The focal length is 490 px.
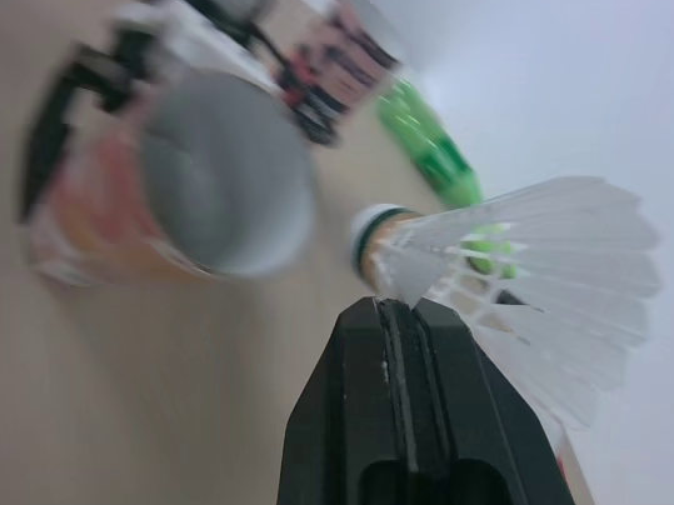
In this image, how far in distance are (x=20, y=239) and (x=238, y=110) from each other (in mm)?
142

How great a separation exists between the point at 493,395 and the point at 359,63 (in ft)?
1.091

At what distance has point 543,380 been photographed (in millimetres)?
123

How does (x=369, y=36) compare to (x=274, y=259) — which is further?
(x=369, y=36)

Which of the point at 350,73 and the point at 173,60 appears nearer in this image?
the point at 173,60

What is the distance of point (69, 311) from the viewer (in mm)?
238

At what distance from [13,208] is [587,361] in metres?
0.263

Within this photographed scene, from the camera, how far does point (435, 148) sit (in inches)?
26.42

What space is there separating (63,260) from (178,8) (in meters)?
0.132

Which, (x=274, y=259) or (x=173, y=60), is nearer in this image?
(x=274, y=259)

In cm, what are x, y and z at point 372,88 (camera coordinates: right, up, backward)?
(2.7, 12.7, -38.0)

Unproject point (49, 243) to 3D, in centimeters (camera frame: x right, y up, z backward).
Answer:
(-13.0, 0.4, -22.2)

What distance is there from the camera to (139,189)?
0.159 meters

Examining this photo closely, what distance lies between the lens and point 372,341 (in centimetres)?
7.3

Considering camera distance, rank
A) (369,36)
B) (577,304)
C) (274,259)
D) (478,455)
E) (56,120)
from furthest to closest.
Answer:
(369,36) → (56,120) → (274,259) → (577,304) → (478,455)

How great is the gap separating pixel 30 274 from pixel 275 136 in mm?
144

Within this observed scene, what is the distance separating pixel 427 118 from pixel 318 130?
32.0 centimetres

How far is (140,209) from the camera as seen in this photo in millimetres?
160

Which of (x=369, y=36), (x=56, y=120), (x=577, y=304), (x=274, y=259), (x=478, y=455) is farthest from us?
(x=369, y=36)

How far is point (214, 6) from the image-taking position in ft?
0.869

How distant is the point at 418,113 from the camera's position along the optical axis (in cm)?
67.4

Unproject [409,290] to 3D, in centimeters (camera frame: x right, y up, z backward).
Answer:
(1.6, -0.8, -10.6)

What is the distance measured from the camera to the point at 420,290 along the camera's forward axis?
0.345ft
